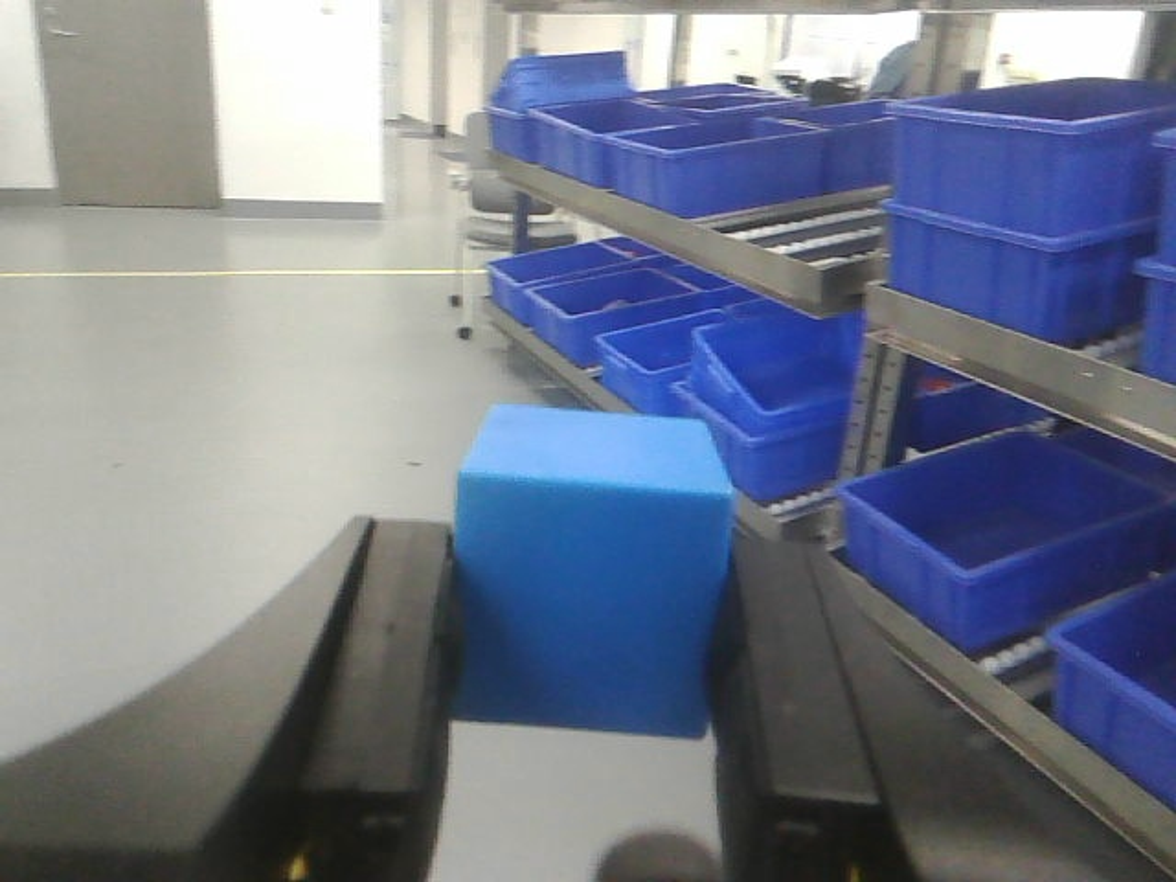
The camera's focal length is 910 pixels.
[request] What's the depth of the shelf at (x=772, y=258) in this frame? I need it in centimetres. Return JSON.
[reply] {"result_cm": 177.4}
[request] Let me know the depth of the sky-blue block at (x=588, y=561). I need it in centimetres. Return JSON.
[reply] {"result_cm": 10.6}
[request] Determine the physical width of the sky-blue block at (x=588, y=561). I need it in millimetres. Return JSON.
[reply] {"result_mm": 31}
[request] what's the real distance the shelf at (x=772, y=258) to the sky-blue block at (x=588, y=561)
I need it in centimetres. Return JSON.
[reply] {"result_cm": 173.9}
